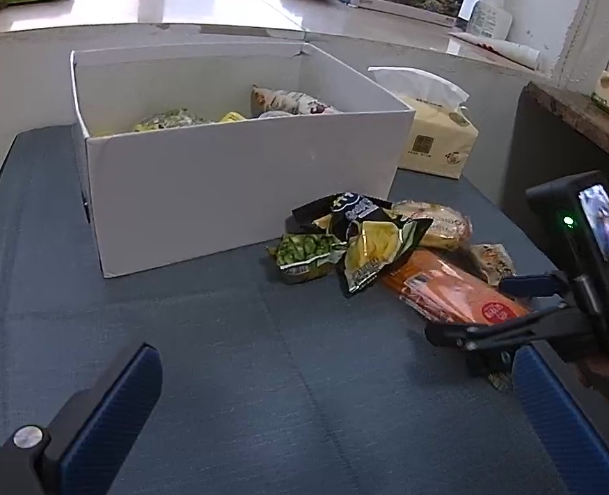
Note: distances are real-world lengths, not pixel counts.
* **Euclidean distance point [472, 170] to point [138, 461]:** 801 millimeters
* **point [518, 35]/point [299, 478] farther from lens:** point [518, 35]
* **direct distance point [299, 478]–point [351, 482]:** 31 millimeters
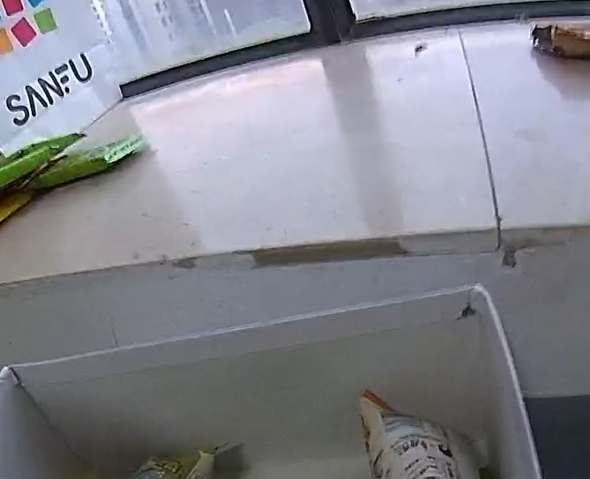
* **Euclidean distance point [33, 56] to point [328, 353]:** 666 millimeters
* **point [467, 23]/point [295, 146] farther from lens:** point [467, 23]
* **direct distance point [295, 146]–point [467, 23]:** 421 millimeters
